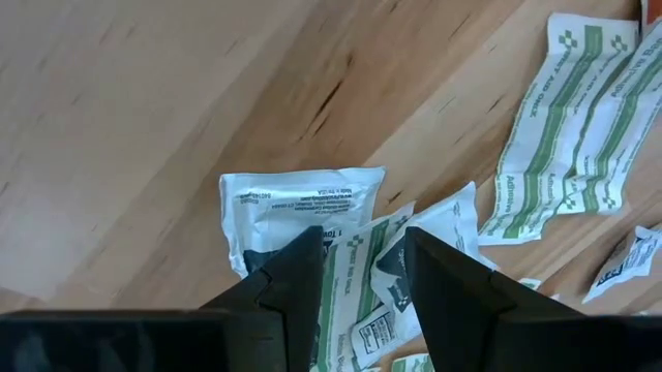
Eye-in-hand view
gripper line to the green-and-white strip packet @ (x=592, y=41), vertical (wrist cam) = 6.3 cm up.
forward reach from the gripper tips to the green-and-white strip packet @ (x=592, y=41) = 1.8 cm.
